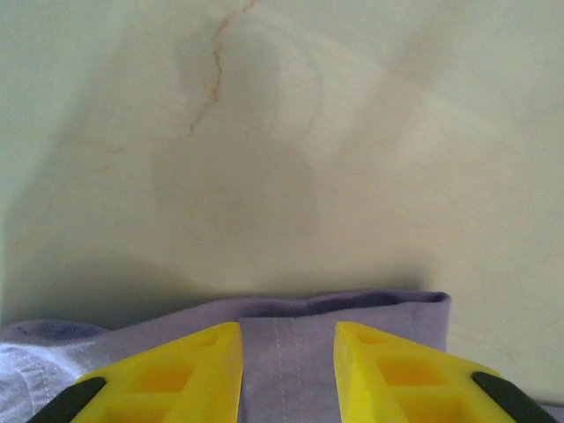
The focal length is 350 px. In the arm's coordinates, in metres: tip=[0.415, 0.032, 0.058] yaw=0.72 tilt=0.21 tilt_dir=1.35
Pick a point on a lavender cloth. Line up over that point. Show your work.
Lavender cloth: at (288, 379)
Going straight down, the gripper lands at: (270, 273)
Offset right in the image: about 0.005 m
Offset up in the image: about -0.043 m
Image right, in the arm's axes = (cos(yaw), sin(yaw)) = (cos(0.72), sin(0.72)) = (0.752, 0.659)
Image up, in the arm's axes = (-sin(yaw), cos(yaw)) = (-0.659, 0.752)
Move = offset right * image right + offset up * image up = 0.005 * (0.752, 0.659) + (-0.043) * (-0.659, 0.752) = (0.032, -0.029) m
Target = tip + move = (0.415, 0.032) + (0.032, -0.029) = (0.447, 0.003) m
Distance to move = sqrt(0.032^2 + (-0.029)^2) = 0.043 m
Lined up before moving (within 0.02 m)? 0.043 >= 0.02, so no
